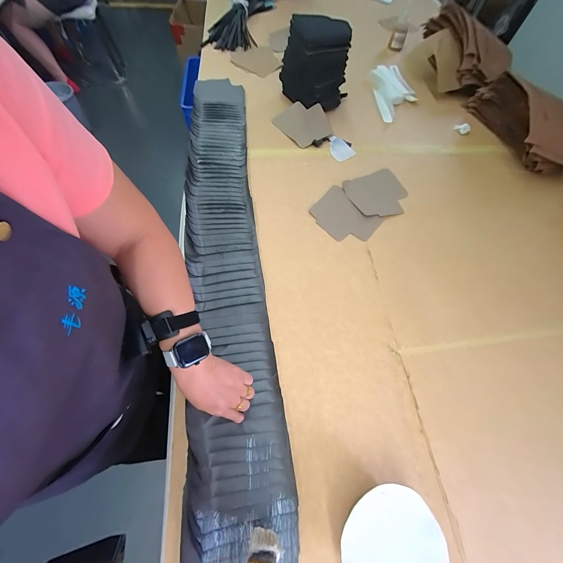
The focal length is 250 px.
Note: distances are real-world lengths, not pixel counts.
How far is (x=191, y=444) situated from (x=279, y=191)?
632 millimetres

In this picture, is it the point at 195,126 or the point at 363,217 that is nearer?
the point at 363,217

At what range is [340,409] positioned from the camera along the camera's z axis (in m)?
0.460

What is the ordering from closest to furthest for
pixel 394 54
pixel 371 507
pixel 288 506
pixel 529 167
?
pixel 371 507 → pixel 288 506 → pixel 529 167 → pixel 394 54

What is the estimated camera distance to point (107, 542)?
281 millimetres

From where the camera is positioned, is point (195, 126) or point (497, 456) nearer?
point (497, 456)

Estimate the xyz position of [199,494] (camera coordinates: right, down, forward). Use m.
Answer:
(-0.127, 0.330, 0.383)

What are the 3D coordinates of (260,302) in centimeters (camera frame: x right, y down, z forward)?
(-4.5, 4.7, 54.2)

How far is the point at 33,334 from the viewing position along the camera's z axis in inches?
6.70

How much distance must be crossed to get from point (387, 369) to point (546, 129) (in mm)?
829

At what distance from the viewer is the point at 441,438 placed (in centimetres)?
44.9

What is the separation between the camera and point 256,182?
74.9 centimetres

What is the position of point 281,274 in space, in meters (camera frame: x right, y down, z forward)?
(0.001, -0.016, 0.574)

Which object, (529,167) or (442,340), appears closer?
(442,340)

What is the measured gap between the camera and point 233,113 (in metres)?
0.821

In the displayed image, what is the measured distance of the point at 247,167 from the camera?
2.384 ft

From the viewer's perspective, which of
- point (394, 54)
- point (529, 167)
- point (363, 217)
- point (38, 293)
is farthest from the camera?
point (394, 54)

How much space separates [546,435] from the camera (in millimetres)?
472

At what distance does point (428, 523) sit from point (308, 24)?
3.686 ft

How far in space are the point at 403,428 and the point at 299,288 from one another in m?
0.329

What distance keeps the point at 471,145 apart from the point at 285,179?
61.4 cm

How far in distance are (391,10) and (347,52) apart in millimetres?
708

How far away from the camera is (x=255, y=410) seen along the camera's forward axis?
0.449 meters
